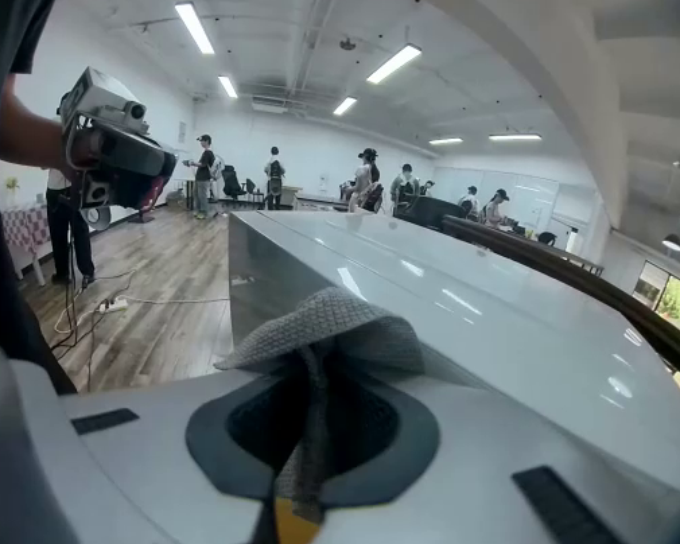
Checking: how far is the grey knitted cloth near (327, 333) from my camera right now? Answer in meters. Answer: 0.083 m
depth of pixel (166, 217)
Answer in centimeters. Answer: 314.3 cm
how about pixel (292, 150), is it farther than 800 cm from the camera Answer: no
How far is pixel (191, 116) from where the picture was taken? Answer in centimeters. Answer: 359.2 cm
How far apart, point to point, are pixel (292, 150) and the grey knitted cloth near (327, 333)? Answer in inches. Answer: 228.8 in
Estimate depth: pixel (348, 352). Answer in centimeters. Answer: 10.1 cm
